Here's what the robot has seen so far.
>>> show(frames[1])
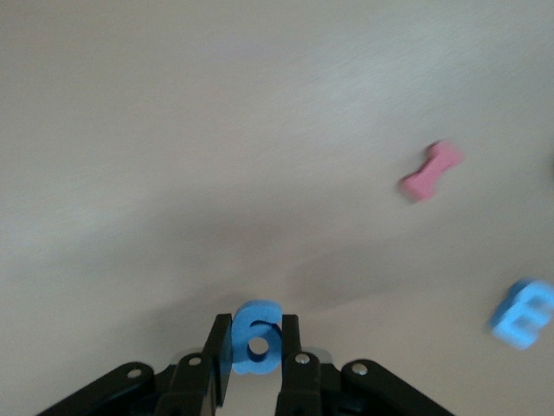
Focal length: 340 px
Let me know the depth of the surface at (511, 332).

18.5 centimeters.

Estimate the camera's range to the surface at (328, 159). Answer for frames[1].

18.4 centimeters.

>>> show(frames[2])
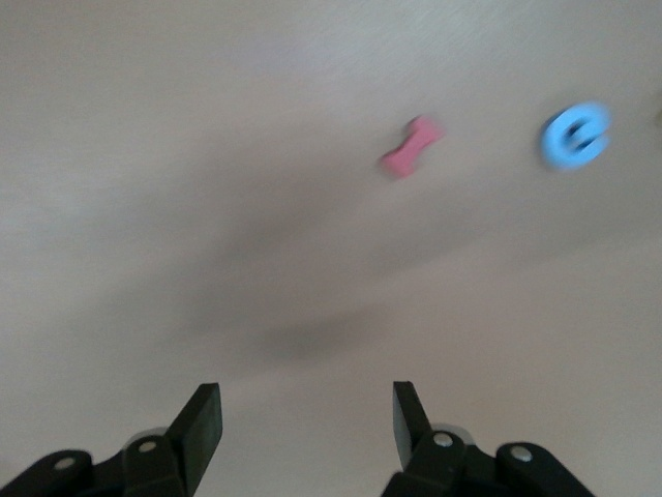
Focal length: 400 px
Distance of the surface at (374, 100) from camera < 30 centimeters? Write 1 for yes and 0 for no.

1

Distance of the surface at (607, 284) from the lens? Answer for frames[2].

25.5 centimeters.

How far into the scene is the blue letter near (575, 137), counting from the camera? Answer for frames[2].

22.2 centimeters.

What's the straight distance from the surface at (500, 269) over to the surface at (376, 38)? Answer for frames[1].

14.5 centimeters.

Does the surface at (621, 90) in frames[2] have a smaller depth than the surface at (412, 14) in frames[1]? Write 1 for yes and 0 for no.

0

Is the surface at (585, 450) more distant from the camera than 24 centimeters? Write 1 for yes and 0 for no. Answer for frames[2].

1

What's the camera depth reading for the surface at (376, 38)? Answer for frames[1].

17.5 centimeters.

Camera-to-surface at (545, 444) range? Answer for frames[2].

30.1 centimeters.

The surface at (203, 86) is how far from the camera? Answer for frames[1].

18.1 centimeters.

